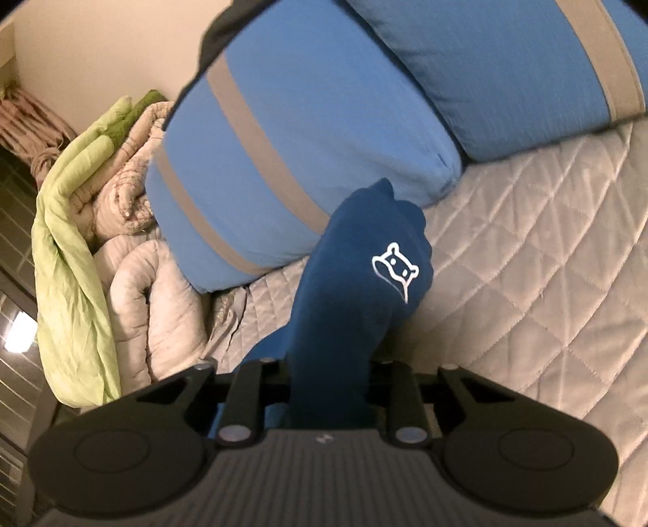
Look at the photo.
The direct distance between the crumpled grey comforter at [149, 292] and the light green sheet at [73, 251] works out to 20 centimetres.
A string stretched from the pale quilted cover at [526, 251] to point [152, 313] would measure 63 centimetres.
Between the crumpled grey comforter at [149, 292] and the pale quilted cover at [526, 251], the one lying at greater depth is the crumpled grey comforter.
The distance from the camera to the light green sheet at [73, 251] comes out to 46 centimetres.
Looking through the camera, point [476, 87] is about 20 centimetres away.
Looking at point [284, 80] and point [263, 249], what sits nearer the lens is point [284, 80].
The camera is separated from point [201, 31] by 54 centimetres.
